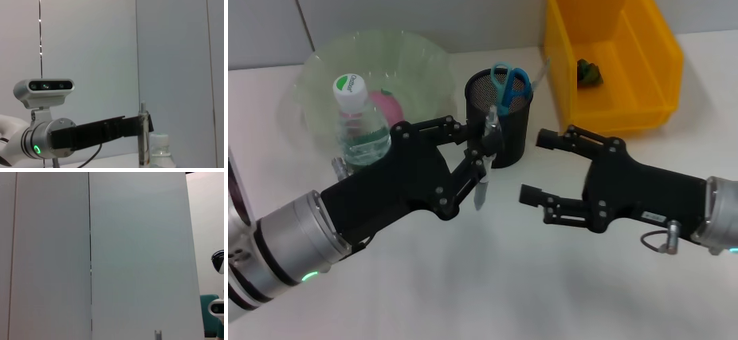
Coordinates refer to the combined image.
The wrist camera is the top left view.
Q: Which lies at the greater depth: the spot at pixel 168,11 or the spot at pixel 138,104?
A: The spot at pixel 138,104.
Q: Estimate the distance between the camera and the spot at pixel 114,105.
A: 0.893 metres.
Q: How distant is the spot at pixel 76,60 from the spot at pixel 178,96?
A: 0.410 metres.
